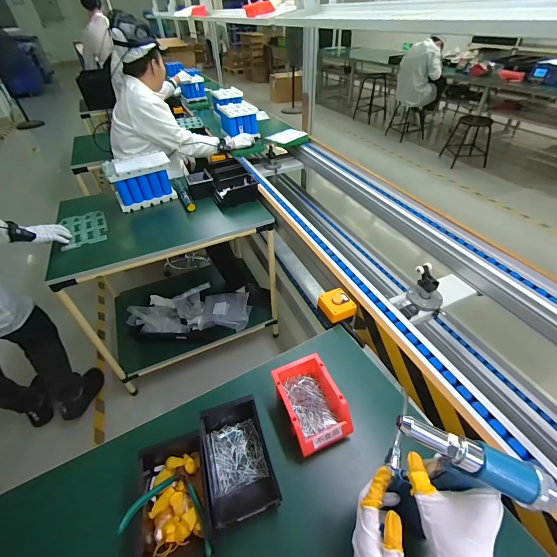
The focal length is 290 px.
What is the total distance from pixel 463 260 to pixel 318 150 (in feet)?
3.553

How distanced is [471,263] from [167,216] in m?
1.196

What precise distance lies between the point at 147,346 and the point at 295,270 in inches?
35.43

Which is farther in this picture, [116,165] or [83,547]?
[116,165]

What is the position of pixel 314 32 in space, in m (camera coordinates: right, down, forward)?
(0.193, -1.315, 1.557)

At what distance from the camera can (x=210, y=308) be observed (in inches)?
64.50

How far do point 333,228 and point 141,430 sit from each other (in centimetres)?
148.8

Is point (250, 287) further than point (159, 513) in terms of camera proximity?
Yes

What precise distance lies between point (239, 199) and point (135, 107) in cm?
68.0

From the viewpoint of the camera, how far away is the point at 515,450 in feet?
1.805

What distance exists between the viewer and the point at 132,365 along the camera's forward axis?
60.99 inches

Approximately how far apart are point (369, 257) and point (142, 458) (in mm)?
1407

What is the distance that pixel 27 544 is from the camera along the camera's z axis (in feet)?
1.751

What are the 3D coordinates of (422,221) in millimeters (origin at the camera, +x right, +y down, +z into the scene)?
(579, -231, 1175)

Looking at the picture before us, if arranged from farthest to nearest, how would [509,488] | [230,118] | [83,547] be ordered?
[230,118] > [83,547] > [509,488]

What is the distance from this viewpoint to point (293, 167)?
6.038 feet

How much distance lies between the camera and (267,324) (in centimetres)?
168.9

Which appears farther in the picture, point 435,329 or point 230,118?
point 230,118

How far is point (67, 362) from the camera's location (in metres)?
1.421

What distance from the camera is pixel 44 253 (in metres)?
1.150

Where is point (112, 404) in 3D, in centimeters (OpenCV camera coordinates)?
(-88.5, 67.3, 158.0)

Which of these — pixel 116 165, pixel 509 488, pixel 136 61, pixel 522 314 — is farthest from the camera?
pixel 136 61

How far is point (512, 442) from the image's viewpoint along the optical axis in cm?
56.0
